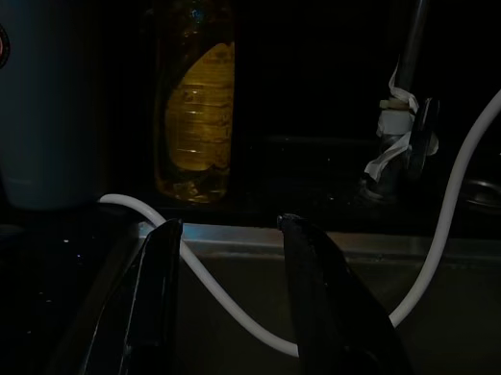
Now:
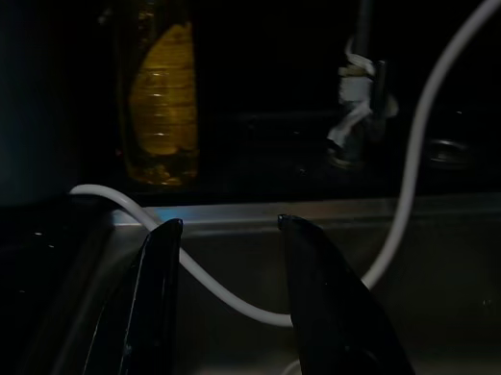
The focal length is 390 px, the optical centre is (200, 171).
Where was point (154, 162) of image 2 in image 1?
[183, 178]
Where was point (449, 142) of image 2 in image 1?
[488, 184]
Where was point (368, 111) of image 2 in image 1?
[407, 146]
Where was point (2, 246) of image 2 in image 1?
[30, 250]
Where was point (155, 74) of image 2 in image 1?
[193, 91]
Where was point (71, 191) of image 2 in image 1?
[99, 200]
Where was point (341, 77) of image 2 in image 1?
[382, 109]
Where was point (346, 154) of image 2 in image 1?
[379, 187]
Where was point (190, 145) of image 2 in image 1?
[222, 164]
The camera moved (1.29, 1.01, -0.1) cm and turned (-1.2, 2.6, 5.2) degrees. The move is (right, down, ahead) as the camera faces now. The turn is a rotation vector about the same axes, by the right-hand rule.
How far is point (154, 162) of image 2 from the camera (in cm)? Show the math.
Same point in image 1: (183, 178)
Lens distortion: small
With the camera's turn undone = (183, 178) rotated by (1.2, -2.6, -5.2) degrees = (166, 172)
Disparity in x = 166 - 154 = 12 px
Pixels from centre = 166 - 200 = -34 px
Depth = (focal length * move right - pixels from centre * move ahead) / disparity = (390 * 1.29 - (-34) * (-0.1)) / 12 = (503.1 - 3.4) / 12 = 499.7 / 12 = 41.6 cm
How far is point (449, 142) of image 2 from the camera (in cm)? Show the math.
Same point in image 1: (488, 184)
Lens distortion: small
With the camera's turn undone = (488, 184) rotated by (1.2, -2.6, -5.2) degrees = (461, 151)
Disparity in x = 461 - 449 = 12 px
Pixels from centre = 461 - 200 = 261 px
Depth = (focal length * move right - pixels from centre * move ahead) / disparity = (390 * 1.29 - 261 * (-0.1)) / 12 = (503.1 - (-26.1)) / 12 = 529.2 / 12 = 44.1 cm
